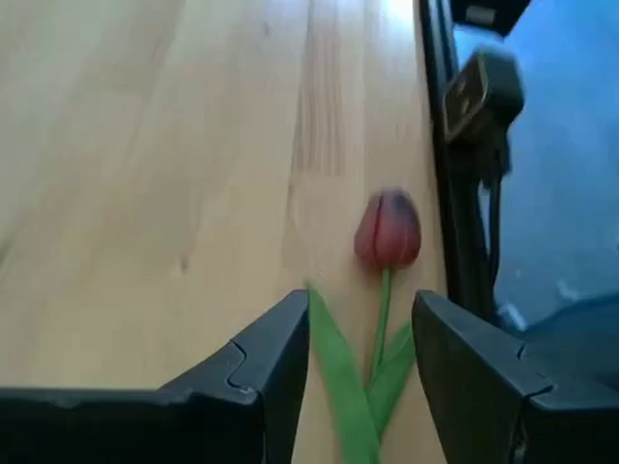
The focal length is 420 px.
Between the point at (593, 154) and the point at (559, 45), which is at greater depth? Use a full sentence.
For the point at (593, 154) versus the point at (559, 45), the deeper object is the point at (559, 45).
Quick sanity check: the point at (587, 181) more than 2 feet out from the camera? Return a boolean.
true
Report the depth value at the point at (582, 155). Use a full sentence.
The distance from the camera to the point at (582, 155) is 5.5 feet.
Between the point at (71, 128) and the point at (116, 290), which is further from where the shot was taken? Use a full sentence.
Of the point at (116, 290) and the point at (71, 128), the one with the larger depth is the point at (71, 128).
